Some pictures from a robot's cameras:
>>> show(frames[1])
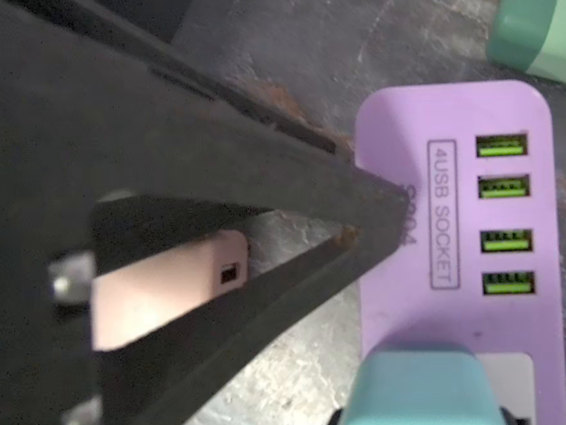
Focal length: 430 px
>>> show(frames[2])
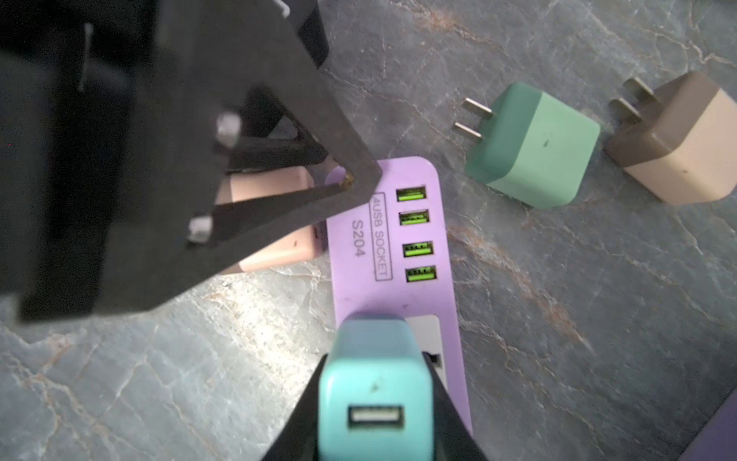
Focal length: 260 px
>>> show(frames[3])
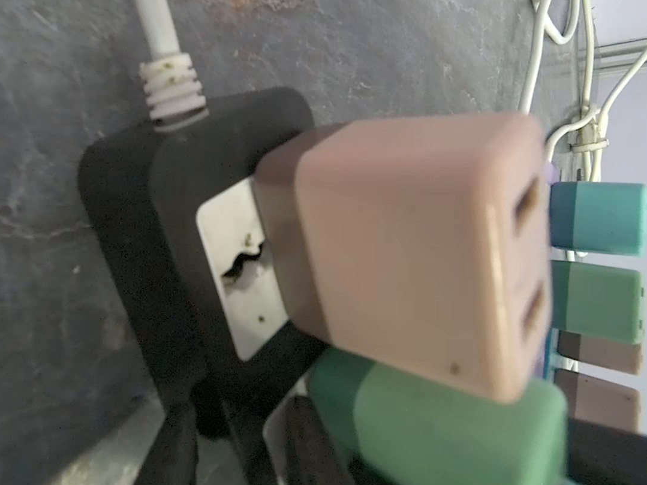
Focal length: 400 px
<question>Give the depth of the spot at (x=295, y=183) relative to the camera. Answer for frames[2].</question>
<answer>11.2 cm</answer>
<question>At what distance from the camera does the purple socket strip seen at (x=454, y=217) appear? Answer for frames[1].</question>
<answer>9.8 cm</answer>
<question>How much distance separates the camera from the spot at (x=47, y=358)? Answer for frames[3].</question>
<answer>8.1 cm</answer>
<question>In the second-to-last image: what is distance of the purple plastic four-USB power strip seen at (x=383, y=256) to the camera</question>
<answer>10.5 cm</answer>
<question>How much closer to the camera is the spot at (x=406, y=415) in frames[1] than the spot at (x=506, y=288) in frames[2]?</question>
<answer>7.2 cm</answer>
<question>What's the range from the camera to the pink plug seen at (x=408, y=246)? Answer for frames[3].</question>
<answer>6.9 cm</answer>
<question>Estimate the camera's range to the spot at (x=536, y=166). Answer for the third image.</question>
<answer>6.8 cm</answer>
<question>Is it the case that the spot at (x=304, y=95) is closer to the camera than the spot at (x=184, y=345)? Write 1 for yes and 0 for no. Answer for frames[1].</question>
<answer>0</answer>
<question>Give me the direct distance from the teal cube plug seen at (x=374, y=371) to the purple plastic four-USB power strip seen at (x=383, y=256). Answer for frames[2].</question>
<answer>4.8 cm</answer>
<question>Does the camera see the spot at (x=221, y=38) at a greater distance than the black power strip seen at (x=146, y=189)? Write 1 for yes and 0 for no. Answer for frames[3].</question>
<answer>1</answer>
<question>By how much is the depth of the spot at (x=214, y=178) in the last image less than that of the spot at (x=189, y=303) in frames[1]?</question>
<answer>5.1 cm</answer>
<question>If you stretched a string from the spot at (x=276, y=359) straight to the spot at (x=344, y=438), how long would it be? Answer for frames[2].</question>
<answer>8.6 cm</answer>
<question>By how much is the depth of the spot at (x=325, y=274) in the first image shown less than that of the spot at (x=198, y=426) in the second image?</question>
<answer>4.0 cm</answer>
